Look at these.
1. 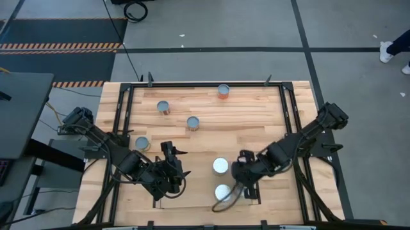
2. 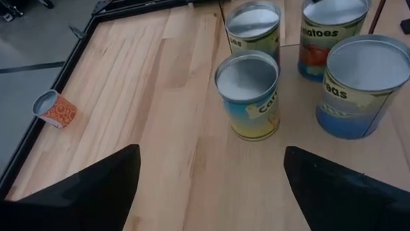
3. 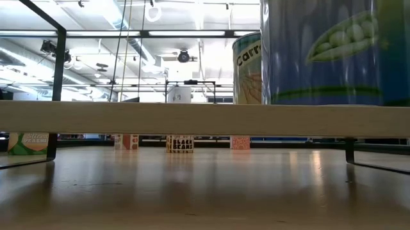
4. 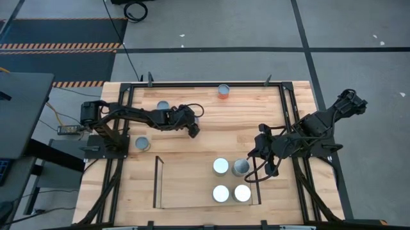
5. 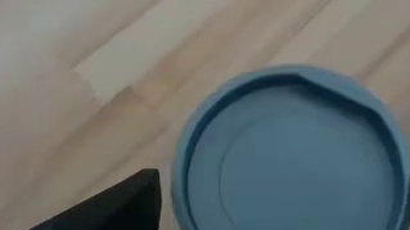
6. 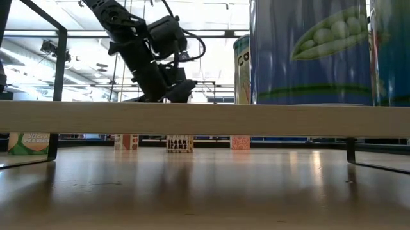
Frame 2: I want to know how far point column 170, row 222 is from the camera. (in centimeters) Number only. 33.6
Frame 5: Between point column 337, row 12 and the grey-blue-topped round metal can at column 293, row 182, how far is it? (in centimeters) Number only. 10.6
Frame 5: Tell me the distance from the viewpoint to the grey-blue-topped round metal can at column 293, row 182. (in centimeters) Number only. 10.9
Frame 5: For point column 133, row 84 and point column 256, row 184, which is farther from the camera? point column 133, row 84
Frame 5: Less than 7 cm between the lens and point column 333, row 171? No.
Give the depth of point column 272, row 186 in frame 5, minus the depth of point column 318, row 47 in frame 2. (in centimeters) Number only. -18.2
